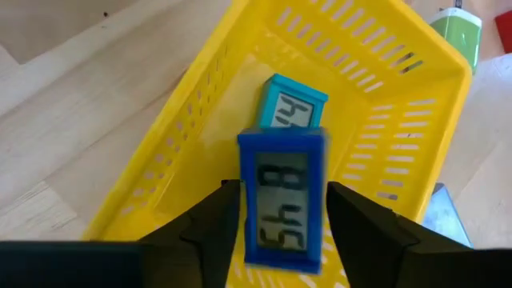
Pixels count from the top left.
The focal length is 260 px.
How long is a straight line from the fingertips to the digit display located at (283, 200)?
4 mm
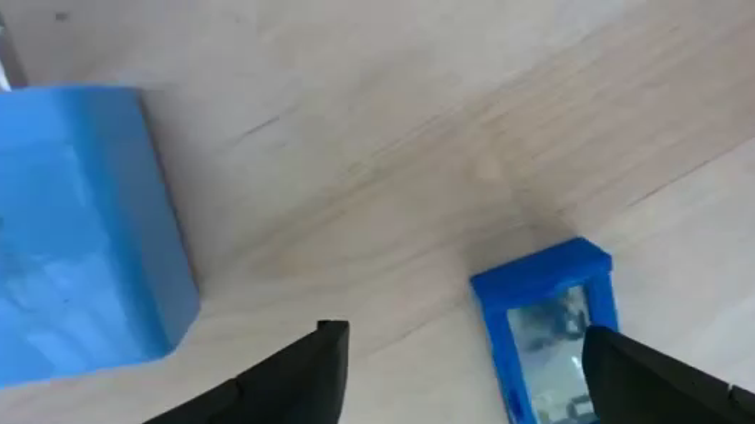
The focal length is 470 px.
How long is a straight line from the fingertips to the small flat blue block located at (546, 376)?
41 mm
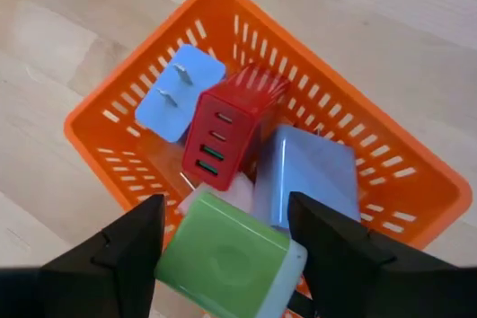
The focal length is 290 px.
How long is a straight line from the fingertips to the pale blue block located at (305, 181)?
35 mm
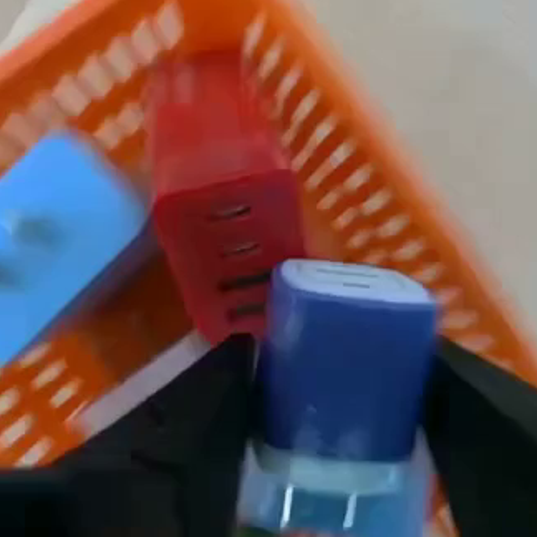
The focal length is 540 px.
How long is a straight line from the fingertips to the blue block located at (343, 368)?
22 mm
